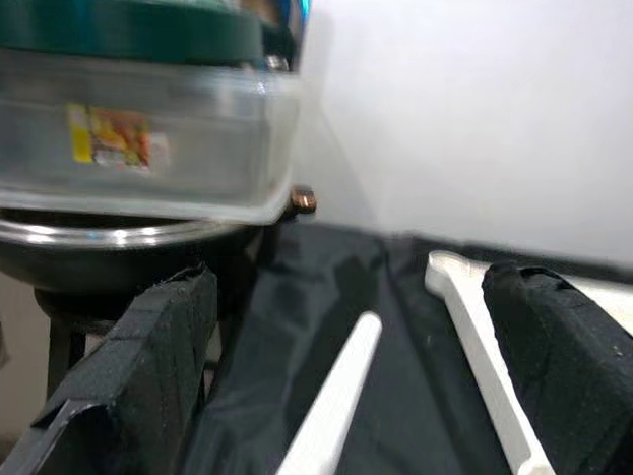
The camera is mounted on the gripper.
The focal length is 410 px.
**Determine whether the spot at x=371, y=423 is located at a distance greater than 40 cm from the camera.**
no

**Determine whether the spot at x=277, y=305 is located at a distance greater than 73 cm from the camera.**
no

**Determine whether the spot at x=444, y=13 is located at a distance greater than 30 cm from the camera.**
yes

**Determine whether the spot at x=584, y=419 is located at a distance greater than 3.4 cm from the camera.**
yes

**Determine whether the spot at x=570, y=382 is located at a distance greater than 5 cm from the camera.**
yes

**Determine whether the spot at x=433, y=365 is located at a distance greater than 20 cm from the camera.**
yes

